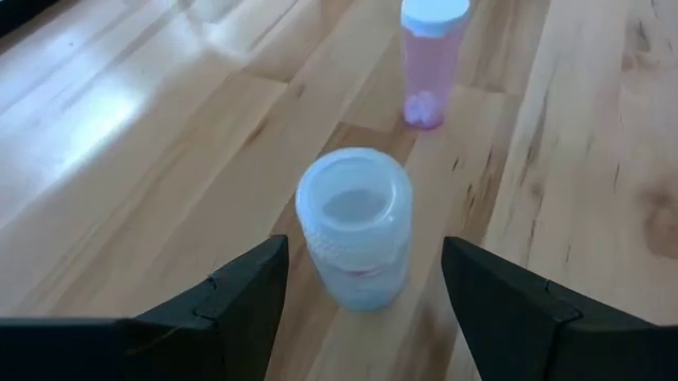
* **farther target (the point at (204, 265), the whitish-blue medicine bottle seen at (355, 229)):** the point at (204, 265)
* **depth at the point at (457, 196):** 15.5 centimetres
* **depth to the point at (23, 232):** 17.2 centimetres
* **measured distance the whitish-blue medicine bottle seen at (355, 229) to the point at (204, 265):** 9.4 centimetres
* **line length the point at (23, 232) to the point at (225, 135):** 11.1 centimetres
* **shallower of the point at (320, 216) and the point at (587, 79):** the point at (320, 216)
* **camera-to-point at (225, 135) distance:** 19.3 centimetres
